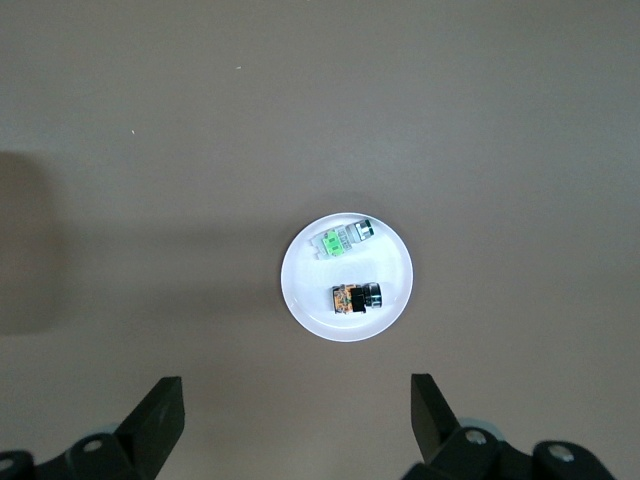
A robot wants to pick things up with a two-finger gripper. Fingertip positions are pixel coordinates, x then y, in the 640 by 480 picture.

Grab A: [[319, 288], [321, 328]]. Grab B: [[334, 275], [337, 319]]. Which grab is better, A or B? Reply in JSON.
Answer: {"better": "B", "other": "misses"}

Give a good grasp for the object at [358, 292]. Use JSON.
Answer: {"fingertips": [[354, 276], [357, 316]]}

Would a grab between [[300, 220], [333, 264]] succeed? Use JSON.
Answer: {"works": true}

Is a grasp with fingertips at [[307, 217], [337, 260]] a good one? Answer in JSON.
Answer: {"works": true}

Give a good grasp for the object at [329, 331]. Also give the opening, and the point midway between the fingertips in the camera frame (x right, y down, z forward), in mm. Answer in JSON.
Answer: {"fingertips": [[280, 303], [301, 294]], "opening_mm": 33, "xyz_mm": [-45, 82, 553]}

